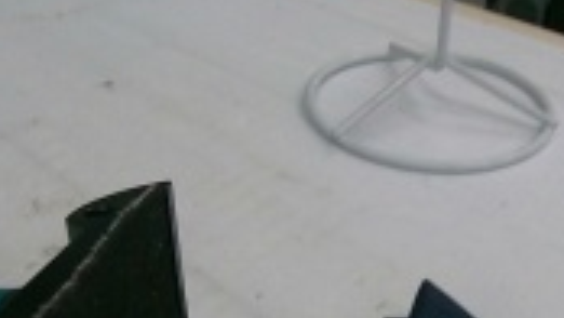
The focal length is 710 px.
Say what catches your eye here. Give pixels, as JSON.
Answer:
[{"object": "white wire stand", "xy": [429, 111]}]

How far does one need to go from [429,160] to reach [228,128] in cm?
10.4

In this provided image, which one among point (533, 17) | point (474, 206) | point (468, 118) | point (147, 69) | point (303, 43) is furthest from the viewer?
point (533, 17)

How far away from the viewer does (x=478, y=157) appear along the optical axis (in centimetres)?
33.7

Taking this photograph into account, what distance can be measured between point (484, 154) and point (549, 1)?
4.463 ft

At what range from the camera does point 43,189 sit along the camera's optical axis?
12.63 inches

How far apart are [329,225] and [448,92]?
0.475 ft

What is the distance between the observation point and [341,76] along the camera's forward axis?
1.367 feet

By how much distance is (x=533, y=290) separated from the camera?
0.840 ft

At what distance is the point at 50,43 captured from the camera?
45.6 centimetres

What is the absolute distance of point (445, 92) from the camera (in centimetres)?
39.7

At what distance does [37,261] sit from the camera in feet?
0.917

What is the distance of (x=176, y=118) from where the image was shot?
375 mm

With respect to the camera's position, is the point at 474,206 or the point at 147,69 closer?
the point at 474,206

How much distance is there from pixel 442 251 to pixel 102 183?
0.151 meters

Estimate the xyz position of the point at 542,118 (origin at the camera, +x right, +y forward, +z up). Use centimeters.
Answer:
(13.7, 35.5, 2.1)

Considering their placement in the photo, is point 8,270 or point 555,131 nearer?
point 8,270

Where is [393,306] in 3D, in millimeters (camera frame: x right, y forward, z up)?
(41, 252, -54)
